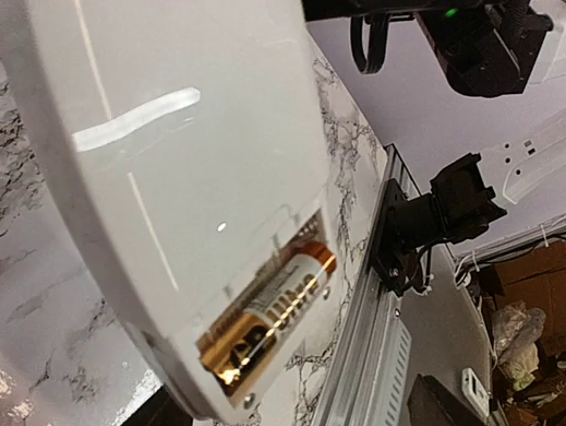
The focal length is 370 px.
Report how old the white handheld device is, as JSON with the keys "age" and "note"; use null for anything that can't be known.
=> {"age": null, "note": "The photo can't show how old the device is."}
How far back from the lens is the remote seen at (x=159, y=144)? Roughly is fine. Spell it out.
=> Four centimetres
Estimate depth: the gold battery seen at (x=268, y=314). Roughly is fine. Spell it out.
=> Seven centimetres
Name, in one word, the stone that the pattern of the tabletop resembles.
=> Marble
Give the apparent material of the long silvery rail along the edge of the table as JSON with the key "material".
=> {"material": "metal"}
